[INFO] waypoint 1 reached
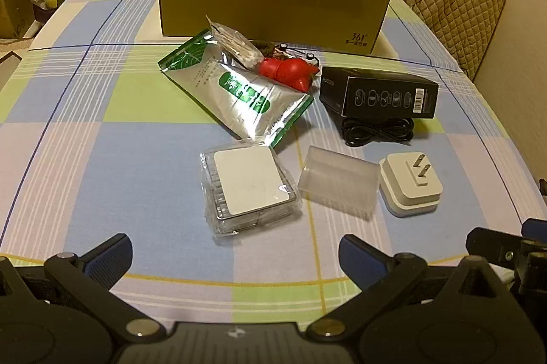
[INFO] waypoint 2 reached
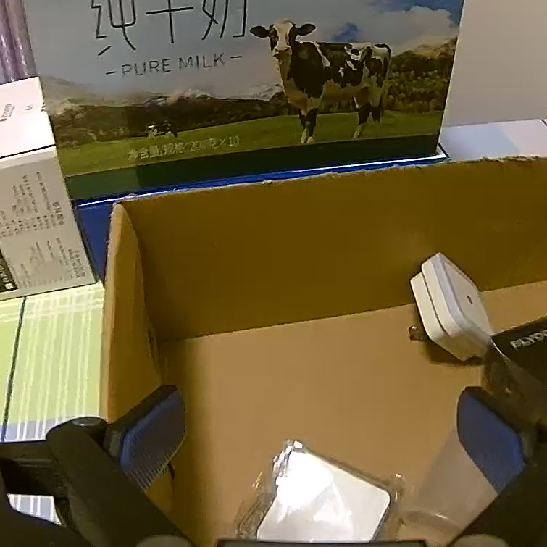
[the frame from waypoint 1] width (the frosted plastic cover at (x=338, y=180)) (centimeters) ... 5.3
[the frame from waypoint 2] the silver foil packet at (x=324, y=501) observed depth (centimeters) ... 25.6
